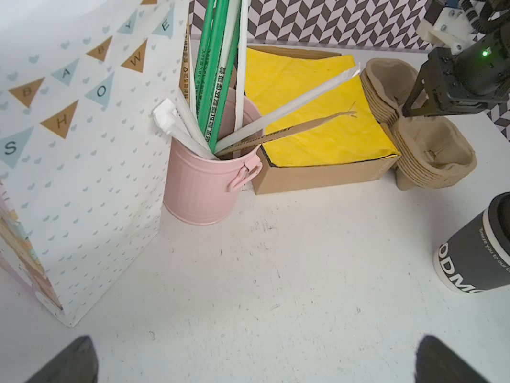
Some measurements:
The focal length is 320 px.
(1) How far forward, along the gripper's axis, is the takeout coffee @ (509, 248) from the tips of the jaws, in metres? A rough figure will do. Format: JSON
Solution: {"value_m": 0.20}
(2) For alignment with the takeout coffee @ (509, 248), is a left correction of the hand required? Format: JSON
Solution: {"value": false}
